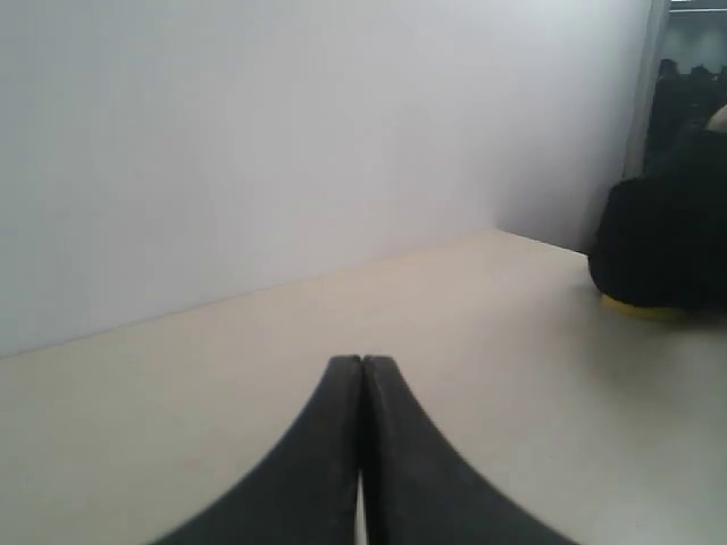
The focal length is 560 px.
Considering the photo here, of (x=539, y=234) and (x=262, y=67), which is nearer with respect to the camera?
(x=262, y=67)

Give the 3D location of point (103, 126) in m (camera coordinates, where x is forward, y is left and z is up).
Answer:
(0.625, 0.285, 0.134)

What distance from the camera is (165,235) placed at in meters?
0.71

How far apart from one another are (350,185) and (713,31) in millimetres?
1073

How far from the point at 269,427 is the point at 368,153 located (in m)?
0.49

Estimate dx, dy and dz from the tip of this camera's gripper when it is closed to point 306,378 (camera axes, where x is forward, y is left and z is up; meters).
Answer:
(0.471, 0.060, -0.107)

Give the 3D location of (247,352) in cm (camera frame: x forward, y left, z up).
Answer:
(64.5, 13.2, -12.1)

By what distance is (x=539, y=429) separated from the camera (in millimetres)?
508

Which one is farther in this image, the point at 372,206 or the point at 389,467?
the point at 372,206

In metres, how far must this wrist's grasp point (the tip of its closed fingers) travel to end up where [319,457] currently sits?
0.04

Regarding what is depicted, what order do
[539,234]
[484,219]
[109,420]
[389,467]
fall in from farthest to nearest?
[539,234], [484,219], [109,420], [389,467]

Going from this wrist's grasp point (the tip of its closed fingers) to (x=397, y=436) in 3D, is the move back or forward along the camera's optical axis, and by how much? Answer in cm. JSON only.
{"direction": "back", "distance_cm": 3.6}

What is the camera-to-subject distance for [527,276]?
88.5 centimetres

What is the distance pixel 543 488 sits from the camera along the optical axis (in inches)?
17.25

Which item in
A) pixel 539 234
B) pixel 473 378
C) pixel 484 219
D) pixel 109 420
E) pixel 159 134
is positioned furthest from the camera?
pixel 539 234

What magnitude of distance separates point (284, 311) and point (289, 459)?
0.69 metres

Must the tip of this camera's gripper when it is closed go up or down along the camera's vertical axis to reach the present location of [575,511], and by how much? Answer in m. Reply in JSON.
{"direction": "down", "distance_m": 0.163}

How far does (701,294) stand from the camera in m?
0.73

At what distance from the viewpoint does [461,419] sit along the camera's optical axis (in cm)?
52.0

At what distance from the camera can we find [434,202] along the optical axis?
3.331 ft

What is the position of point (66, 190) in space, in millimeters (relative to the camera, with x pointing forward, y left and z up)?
(619, 323, 63)

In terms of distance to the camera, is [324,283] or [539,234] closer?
[324,283]

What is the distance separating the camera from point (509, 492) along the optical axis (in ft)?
1.42

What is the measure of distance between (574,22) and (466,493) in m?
1.22

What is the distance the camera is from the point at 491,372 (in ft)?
1.97

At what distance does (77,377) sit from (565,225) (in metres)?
1.11

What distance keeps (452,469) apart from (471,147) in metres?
1.00
